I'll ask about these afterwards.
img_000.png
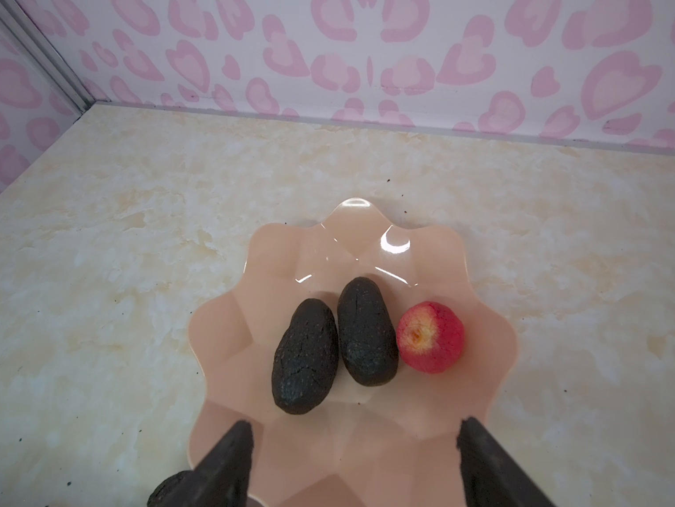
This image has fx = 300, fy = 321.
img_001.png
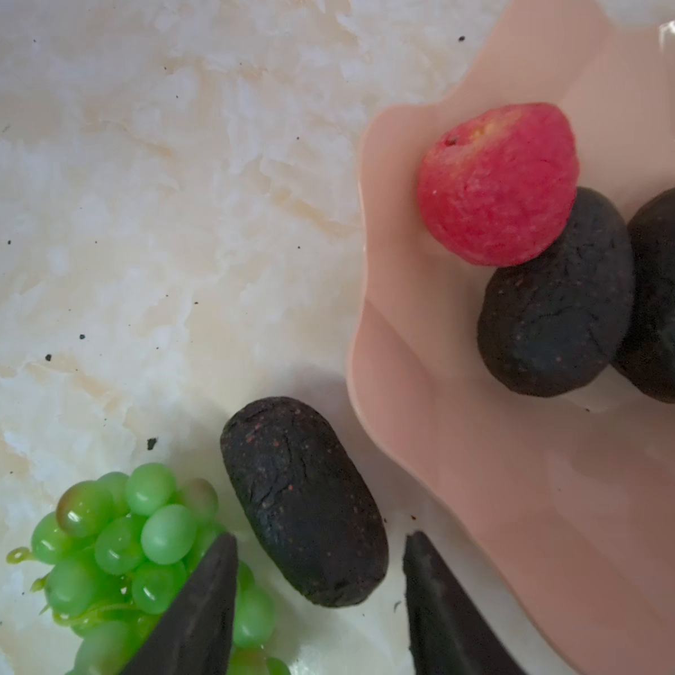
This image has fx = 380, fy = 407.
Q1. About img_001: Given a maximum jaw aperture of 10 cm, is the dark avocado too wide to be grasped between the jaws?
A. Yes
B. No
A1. B. No

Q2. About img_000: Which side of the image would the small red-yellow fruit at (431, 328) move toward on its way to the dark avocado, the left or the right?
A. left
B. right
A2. A. left

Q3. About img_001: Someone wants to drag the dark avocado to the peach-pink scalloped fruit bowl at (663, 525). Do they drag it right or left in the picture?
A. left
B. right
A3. B. right

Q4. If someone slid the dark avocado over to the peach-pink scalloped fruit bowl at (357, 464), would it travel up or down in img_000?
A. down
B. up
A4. A. down

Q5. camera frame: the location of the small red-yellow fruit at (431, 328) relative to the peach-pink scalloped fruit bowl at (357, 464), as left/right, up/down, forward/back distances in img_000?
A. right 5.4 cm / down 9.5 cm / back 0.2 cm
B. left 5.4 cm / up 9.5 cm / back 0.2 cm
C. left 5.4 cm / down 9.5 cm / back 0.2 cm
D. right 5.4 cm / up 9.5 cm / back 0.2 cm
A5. D. right 5.4 cm / up 9.5 cm / back 0.2 cm

